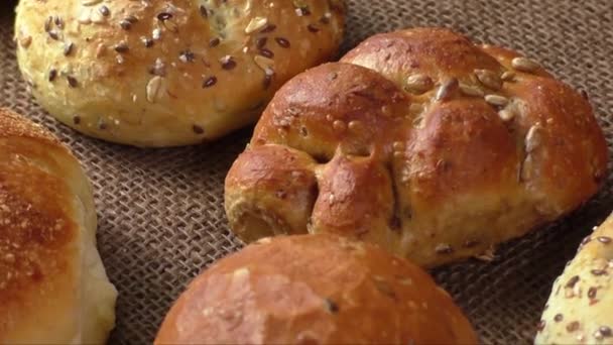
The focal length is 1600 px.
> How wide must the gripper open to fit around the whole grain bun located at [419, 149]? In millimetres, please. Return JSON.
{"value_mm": 66}
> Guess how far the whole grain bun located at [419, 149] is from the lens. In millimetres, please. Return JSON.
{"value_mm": 446}
